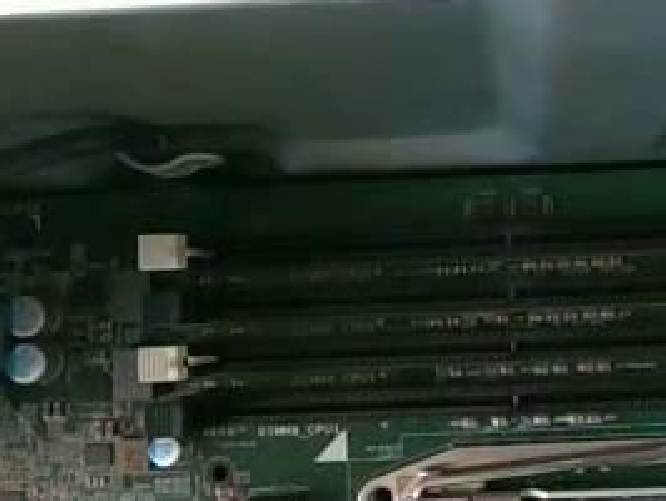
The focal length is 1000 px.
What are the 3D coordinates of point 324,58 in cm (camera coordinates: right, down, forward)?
(-0.1, -2.5, 13.1)

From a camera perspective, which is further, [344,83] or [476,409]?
[476,409]

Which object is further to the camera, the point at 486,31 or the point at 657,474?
the point at 657,474

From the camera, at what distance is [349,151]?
0.193m

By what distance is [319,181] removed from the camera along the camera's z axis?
0.202 m

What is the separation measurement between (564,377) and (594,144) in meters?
0.046

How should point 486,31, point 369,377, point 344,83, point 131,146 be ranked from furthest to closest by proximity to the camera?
point 369,377 > point 131,146 > point 344,83 > point 486,31

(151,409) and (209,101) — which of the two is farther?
(151,409)

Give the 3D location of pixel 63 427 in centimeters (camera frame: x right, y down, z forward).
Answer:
(-5.3, 3.5, 21.0)

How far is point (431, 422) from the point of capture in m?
0.195

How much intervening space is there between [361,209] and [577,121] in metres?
0.056

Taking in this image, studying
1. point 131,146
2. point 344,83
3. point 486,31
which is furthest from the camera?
point 131,146

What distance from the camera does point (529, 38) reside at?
0.113 m

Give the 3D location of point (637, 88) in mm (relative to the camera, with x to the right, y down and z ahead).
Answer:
(41, -22, 131)

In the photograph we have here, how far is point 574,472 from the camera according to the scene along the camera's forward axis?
7.40 inches

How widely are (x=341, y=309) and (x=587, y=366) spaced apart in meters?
0.049

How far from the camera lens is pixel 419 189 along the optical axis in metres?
0.198

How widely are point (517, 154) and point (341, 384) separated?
0.056 metres

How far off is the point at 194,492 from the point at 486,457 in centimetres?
5.9

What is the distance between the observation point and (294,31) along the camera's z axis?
12.0cm

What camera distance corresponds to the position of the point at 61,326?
210 mm

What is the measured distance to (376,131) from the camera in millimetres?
178

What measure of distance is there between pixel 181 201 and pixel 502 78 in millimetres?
89
